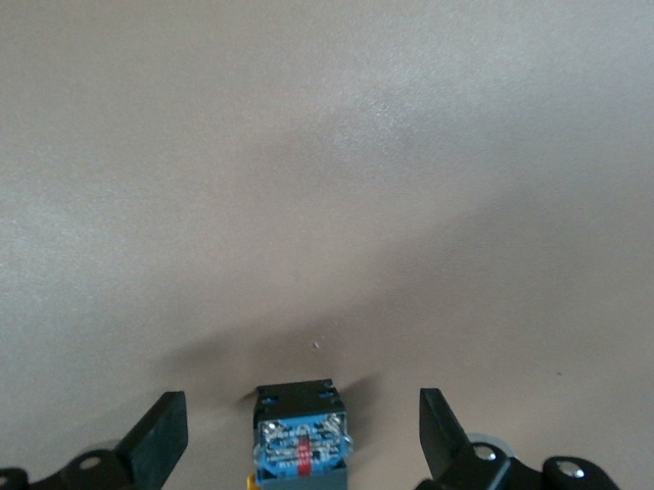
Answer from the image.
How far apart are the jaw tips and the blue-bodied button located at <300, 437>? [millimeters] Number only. 18
